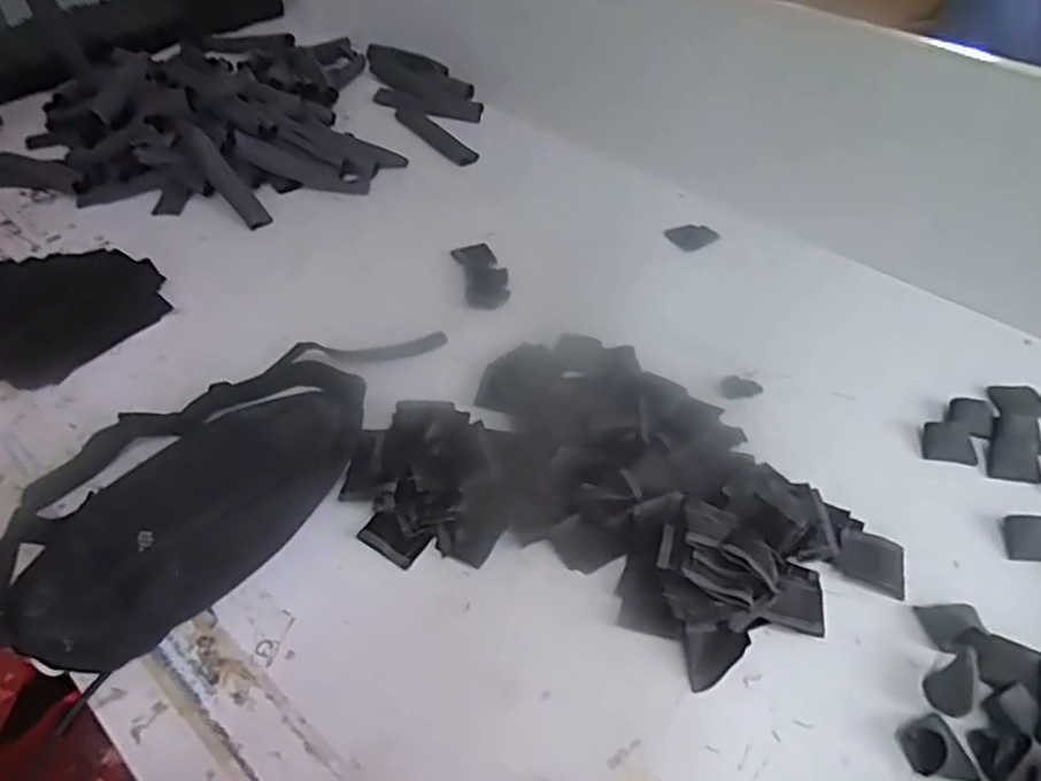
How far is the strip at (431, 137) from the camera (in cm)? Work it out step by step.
Edge pixels: (399, 109), (473, 164)
Real span ≈ 13.8 cm
Apparent span = √((473 - 399)² + (164 - 109)²) = 92 px
Focal length ≈ 700 px
Depth = focal length × real span / apparent span = 700 × 13.8 / 92 = 105.0 cm
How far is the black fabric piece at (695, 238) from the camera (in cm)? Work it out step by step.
Edge pixels: (670, 242), (716, 232)
Real span ≈ 6.0 cm
Apparent span = √((716 - 670)² + (242 - 232)²) = 47 px
Depth = focal length × real span / apparent span = 700 × 6.0 / 47 = 89.4 cm
